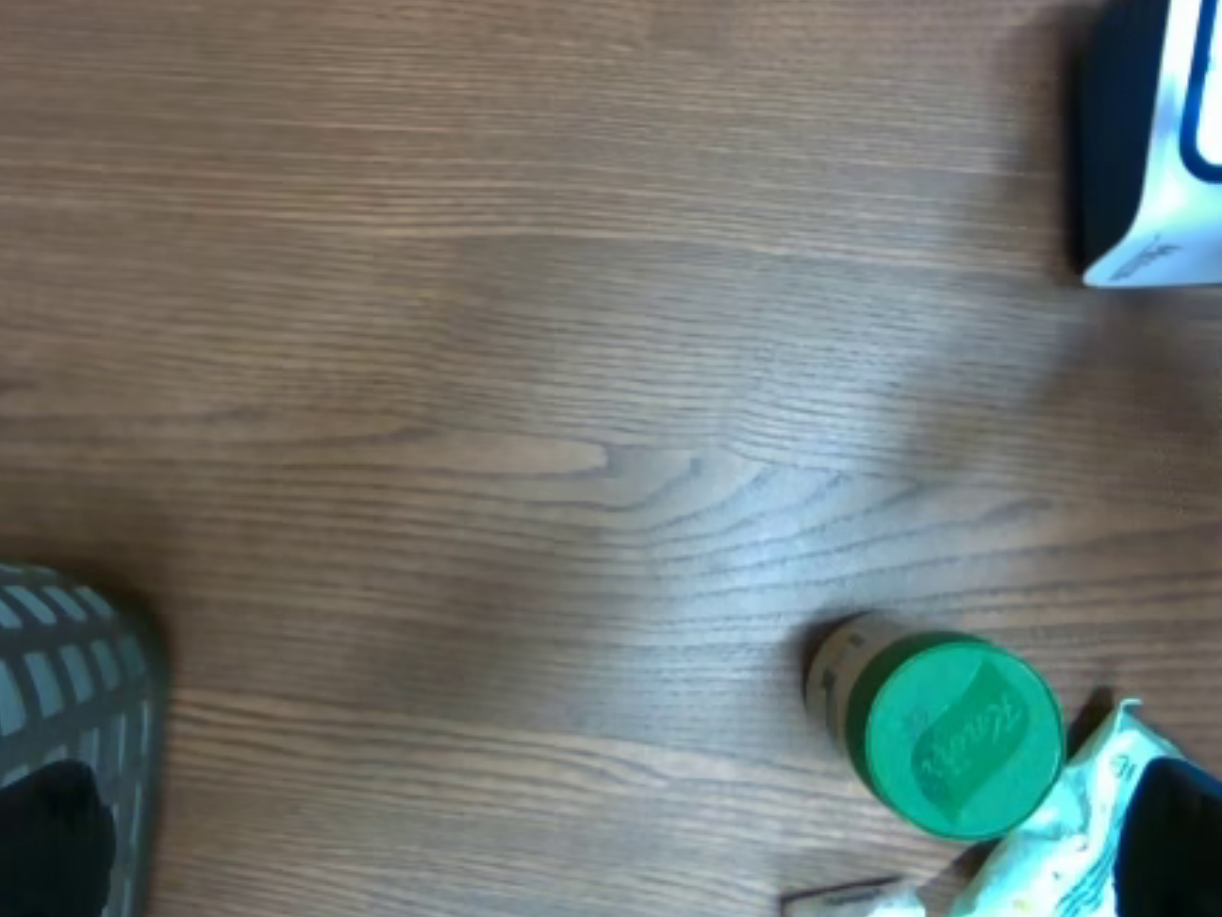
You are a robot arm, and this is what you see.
The span of the jar lid seen at (960, 745) from edge to edge is 63 millimetres.
The distance between the lens and the jar lid seen at (960, 745) is 297 millimetres.
